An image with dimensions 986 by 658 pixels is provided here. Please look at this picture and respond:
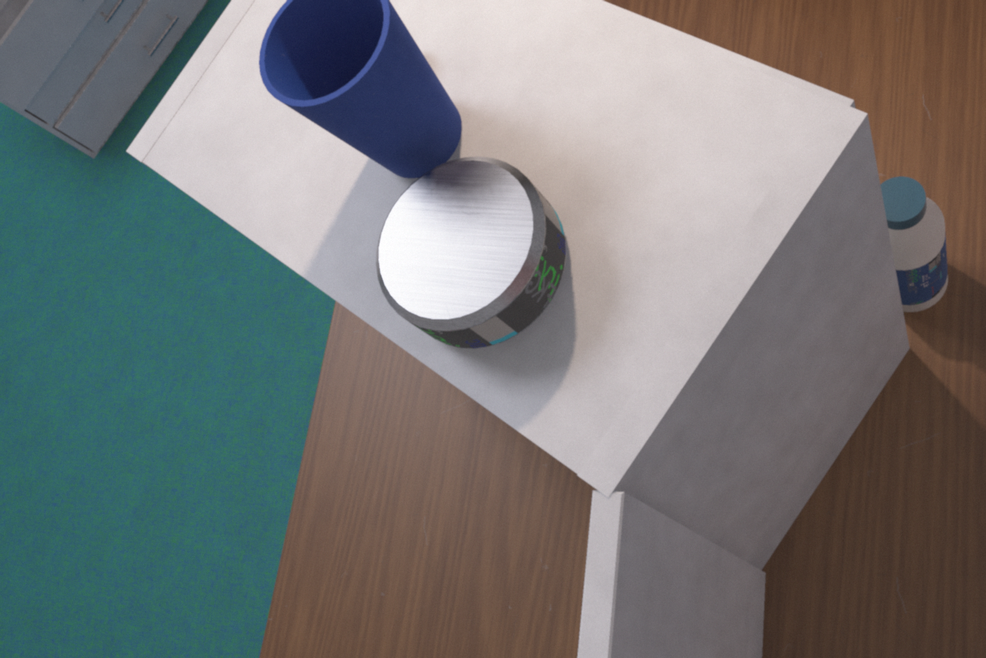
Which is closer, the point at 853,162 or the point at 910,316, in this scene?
the point at 853,162

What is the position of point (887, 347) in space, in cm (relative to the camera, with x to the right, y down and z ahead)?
(26.1, 1.2, 66.8)

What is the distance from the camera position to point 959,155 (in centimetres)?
74.9

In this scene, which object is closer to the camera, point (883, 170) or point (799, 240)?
point (799, 240)

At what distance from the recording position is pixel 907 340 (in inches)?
27.66

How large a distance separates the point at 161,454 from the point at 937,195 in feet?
5.423

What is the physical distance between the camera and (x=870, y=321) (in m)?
0.602

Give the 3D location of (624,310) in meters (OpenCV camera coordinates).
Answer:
(0.058, -0.008, 0.446)

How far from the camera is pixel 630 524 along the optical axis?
0.428m

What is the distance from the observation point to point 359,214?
1.723 feet

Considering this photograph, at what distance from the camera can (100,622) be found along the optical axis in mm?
1952

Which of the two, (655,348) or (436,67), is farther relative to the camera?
(436,67)

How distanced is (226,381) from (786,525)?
1498mm

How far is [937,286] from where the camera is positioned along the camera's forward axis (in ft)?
2.284

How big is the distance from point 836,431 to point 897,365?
0.271 ft

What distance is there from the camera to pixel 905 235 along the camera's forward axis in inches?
24.65

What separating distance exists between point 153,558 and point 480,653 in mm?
1346

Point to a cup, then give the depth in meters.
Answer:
[377,101], 0.445 meters

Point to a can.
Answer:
(471, 253)
